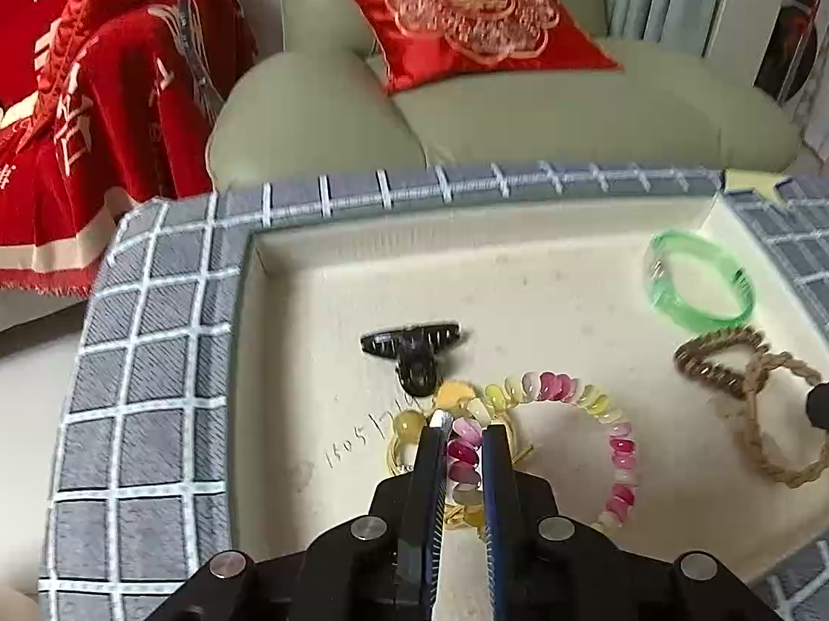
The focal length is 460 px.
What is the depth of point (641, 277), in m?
0.249
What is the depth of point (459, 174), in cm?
30.2
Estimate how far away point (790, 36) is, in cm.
105.4
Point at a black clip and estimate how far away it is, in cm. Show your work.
Location: (413, 345)
Opposite edges: (409, 326), (416, 396)
Apparent span = √((416 - 409)² + (396 - 326)²) = 70 px
Actual span ≈ 3.0 cm
Depth = focal length · actual span / apparent span = 460 · 3.0 / 70 = 19.7 cm
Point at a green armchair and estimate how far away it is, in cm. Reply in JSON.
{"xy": [680, 107], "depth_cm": 63.0}
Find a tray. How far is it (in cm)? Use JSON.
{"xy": [540, 285], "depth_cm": 23.9}
